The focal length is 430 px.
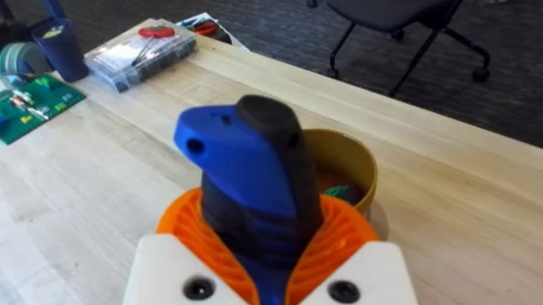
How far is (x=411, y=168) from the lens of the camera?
56.5cm

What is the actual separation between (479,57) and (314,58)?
78.6 cm

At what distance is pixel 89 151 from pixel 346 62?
1.73m

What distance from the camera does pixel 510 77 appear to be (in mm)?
1962

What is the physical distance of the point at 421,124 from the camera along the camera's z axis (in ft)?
2.04

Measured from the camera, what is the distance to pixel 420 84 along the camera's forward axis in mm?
2005

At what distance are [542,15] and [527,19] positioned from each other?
0.288 feet

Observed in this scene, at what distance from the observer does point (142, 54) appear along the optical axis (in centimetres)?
81.7

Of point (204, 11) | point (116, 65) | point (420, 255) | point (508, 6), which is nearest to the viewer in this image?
point (420, 255)

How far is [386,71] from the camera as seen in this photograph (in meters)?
2.10

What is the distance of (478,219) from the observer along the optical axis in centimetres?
49.8

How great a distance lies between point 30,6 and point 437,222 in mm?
3617

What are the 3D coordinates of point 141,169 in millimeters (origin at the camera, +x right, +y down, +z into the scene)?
(-191, 25, 628)

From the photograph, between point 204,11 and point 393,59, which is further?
point 204,11

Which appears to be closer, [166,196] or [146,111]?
[166,196]

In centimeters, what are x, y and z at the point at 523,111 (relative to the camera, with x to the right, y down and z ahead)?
(102.0, -16.4, 179.2)

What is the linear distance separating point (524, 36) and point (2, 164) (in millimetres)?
2336

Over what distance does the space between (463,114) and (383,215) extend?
1489 millimetres

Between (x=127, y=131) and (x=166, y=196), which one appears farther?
(x=127, y=131)

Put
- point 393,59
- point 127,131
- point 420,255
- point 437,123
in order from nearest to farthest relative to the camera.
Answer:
point 420,255, point 437,123, point 127,131, point 393,59

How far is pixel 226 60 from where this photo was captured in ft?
2.68

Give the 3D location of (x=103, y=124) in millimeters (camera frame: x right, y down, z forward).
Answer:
(-283, -47, 722)

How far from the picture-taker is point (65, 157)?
0.67 meters
